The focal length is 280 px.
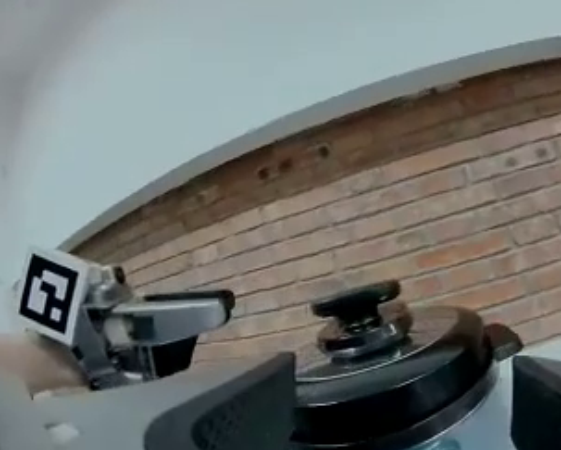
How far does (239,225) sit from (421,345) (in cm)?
70.1

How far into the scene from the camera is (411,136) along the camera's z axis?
0.615 m

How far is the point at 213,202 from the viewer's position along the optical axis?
3.022 ft

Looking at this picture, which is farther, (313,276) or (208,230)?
(208,230)

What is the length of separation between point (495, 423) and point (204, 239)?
0.882m

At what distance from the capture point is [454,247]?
1.789ft

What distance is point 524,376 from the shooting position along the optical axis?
56mm

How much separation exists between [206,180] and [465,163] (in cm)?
77.2

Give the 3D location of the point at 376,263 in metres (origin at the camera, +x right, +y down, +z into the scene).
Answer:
(0.224, 0.095, 0.641)

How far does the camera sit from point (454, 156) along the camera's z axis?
1.825 feet

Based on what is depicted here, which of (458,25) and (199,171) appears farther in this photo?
(199,171)

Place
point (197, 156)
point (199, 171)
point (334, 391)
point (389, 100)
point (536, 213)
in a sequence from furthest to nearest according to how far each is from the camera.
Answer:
point (199, 171)
point (197, 156)
point (389, 100)
point (536, 213)
point (334, 391)

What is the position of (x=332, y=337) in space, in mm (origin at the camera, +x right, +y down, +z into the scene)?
(46, 114, 271)

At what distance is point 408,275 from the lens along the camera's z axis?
59.9 cm

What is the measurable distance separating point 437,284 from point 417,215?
0.172 meters

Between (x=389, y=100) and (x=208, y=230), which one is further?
(x=208, y=230)

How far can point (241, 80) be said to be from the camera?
2.392ft

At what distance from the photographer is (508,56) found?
0.419 meters

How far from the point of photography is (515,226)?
47.1 centimetres

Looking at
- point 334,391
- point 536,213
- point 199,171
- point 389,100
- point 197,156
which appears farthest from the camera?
point 199,171

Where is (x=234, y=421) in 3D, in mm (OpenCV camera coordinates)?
(-15, 47, 65)

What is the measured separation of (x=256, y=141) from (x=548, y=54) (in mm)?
777

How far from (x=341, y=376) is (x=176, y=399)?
0.630ft
